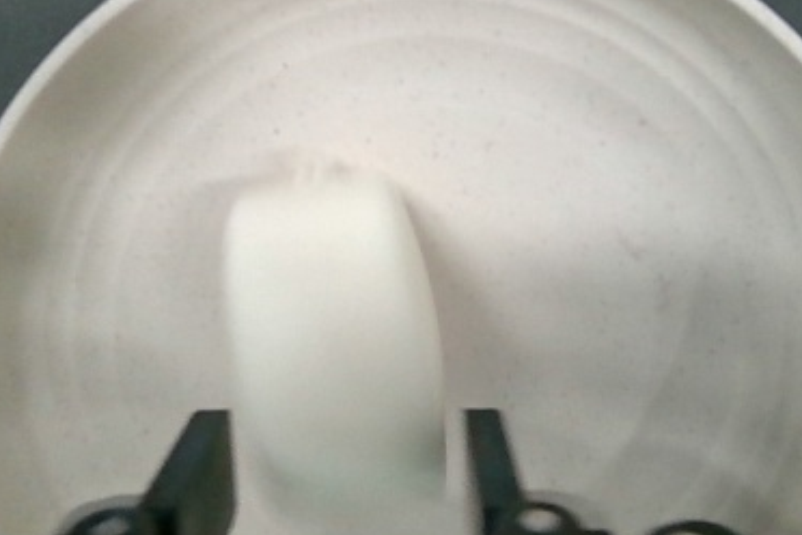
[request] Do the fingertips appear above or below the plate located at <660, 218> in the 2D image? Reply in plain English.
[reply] The fingertips appear below the plate located at <660, 218> in the 2D image.
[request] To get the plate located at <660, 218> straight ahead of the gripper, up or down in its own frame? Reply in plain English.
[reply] In the gripper frame, the vertical direction toward the plate located at <660, 218> is up.
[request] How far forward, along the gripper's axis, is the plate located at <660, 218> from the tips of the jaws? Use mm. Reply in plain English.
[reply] Measured along the approach axis, the fingertips are short of the plate located at <660, 218> by 20 mm.
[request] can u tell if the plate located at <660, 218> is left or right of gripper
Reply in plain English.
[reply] To reach the plate located at <660, 218>, the hand has to go right.
